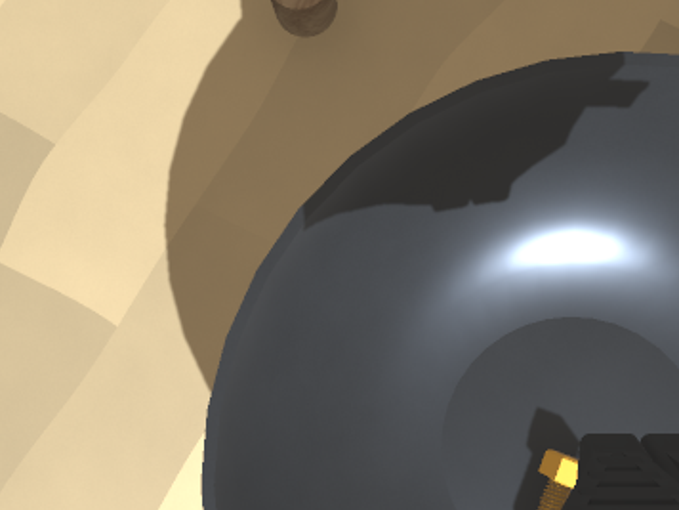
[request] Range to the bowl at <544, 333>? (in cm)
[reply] 23.2 centimeters
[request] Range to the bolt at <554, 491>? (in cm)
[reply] 21.8 centimeters
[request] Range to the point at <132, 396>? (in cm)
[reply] 24.1 centimeters
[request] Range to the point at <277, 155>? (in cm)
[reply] 24.8 centimeters
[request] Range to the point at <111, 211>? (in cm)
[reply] 24.9 centimeters
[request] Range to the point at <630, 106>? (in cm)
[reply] 19.7 centimeters
